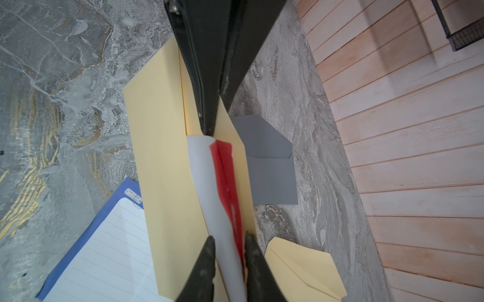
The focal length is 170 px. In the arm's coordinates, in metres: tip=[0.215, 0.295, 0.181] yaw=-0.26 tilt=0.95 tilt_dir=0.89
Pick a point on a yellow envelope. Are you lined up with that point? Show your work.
Yellow envelope: pixel (303, 267)
Going straight down, the gripper lands at: (233, 245)
Offset right in the picture ~ 0.258 m
Offset up in the picture ~ -0.068 m
Picture right, in the arm's axes = (cos(yaw), sin(yaw)) = (cos(-0.26), sin(-0.26)) = (0.966, -0.257)
Picture up, in the arm's axes = (-sin(yaw), cos(yaw)) = (0.257, 0.966)
Move = offset right * picture right + offset up * picture up = 0.258 * (0.966, -0.257) + (-0.068) * (0.257, 0.966) = (0.232, -0.132) m
Goal = tip + move = (0.215, 0.295) + (0.232, -0.132) = (0.447, 0.163) m
Distance to move = sqrt(0.232**2 + (-0.132)**2) = 0.267 m
Lined up (within 0.02 m)? 0.267 >= 0.02, so no
